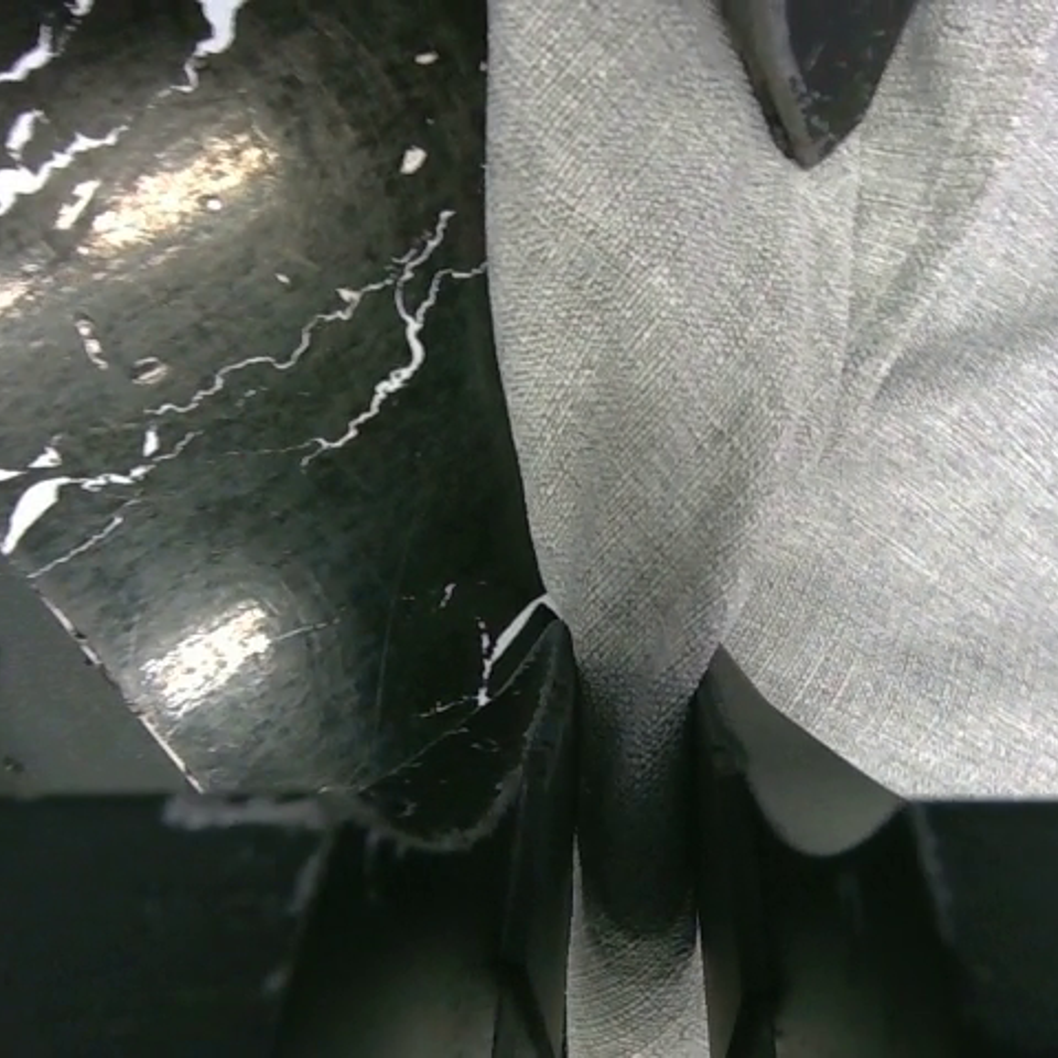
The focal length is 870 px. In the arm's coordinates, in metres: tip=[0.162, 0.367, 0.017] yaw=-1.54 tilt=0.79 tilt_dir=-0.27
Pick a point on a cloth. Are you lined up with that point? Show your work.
Cloth: pixel (946, 419)
Going straight down, the gripper lands at: (633, 650)
Offset right in the picture ~ 0.060 m
Offset up in the picture ~ 0.039 m
Picture right, in the arm's axes = (cos(yaw), sin(yaw)) = (cos(-1.54), sin(-1.54)) = (0.031, -1.000)
Picture up, in the arm's axes = (-sin(yaw), cos(yaw)) = (1.000, 0.031)
Move = offset right * picture right + offset up * picture up = 0.060 * (0.031, -1.000) + 0.039 * (1.000, 0.031) = (0.041, -0.059) m
New position = tip + move = (0.162, 0.367) + (0.041, -0.059) = (0.203, 0.308) m
Length of the move = sqrt(0.041**2 + (-0.059)**2) = 0.072 m
Lined up (within 0.02 m)? 0.072 >= 0.02, so no
